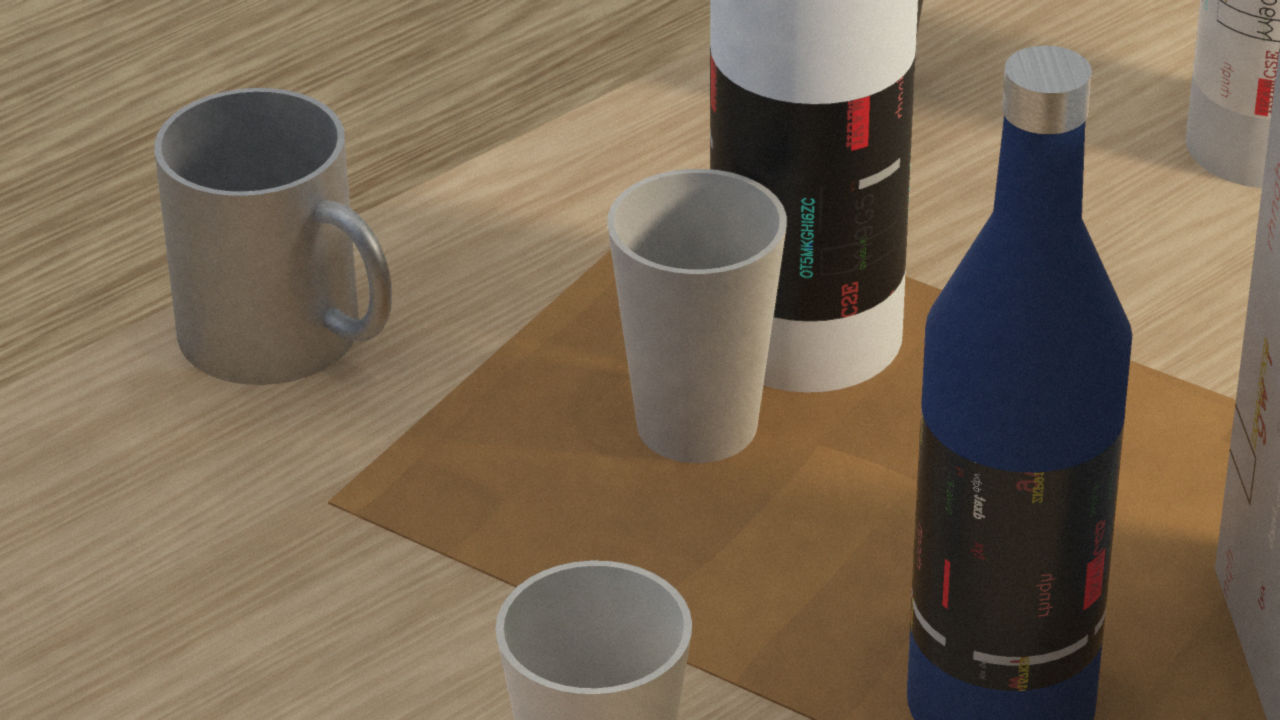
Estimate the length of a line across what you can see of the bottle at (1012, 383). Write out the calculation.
True size: about 7.4 cm
Opposite edges: (923, 379), (1126, 390)
Apparent size = sqrt((1126 - 923)^2 + (390 - 379)^2) = 203 px
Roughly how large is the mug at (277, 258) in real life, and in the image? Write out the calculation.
True size: about 13.3 cm
Opposite edges: (257, 88), (292, 380)
Apparent size = sqrt((292 - 257)^2 + (380 - 88)^2) = 294 px
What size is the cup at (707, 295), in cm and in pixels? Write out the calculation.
True size: about 12.7 cm
Opposite edges: (689, 169), (730, 456)
Apparent size = sqrt((730 - 689)^2 + (456 - 169)^2) = 290 px
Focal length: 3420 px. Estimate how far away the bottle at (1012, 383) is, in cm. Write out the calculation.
Distance = focal length * true size / apparent size = 3420 * 7.4 / 203 = 124.7 cm
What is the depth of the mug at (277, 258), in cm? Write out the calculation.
Distance = focal length * true size / apparent size = 3420 * 13.3 / 294 = 154.7 cm
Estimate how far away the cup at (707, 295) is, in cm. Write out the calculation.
Distance = focal length * true size / apparent size = 3420 * 12.7 / 290 = 149.8 cm
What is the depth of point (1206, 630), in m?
1.403
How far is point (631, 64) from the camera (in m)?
2.884
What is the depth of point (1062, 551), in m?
1.278
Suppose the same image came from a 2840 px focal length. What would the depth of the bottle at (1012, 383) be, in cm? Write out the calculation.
Distance = focal length * true size / apparent size = 2840 * 7.4 / 203 = 103.5 cm
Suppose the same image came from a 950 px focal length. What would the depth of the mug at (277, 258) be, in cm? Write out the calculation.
Distance = focal length * true size / apparent size = 950 * 13.3 / 294 = 43.0 cm
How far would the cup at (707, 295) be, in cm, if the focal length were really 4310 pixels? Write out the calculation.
Distance = focal length * true size / apparent size = 4310 * 12.7 / 290 = 188.7 cm
